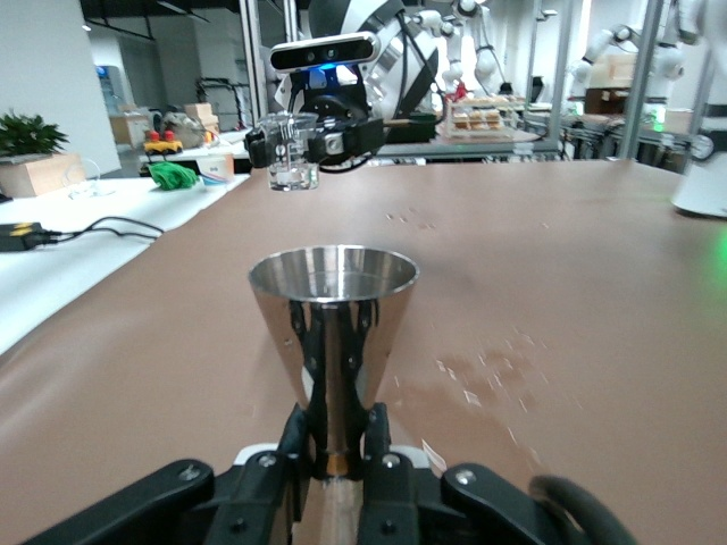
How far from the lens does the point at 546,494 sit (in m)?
0.230

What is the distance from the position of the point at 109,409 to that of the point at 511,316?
38.5cm

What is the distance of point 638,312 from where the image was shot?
46.6cm

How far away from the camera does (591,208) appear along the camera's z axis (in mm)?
871

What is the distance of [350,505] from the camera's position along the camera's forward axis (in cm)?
13.2

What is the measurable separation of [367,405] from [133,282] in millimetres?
567

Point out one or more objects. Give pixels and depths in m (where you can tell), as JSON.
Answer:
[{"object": "cup", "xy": [333, 318], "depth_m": 0.102}, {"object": "beaker", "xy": [292, 153]}]

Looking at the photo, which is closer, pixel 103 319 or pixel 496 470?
pixel 496 470

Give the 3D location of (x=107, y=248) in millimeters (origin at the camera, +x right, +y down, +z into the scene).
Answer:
(-453, -51, 763)

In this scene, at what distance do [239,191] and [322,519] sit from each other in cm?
106.7

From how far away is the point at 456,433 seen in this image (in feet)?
1.024

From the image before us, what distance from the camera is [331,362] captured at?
0.355ft

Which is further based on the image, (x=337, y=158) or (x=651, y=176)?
(x=651, y=176)

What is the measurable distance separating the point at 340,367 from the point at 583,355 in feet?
1.166

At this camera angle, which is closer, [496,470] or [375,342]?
[375,342]

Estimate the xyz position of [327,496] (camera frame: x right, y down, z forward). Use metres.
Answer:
(-0.012, 0.068, 0.136)

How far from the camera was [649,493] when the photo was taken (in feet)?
0.854

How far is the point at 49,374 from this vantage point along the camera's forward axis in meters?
0.393
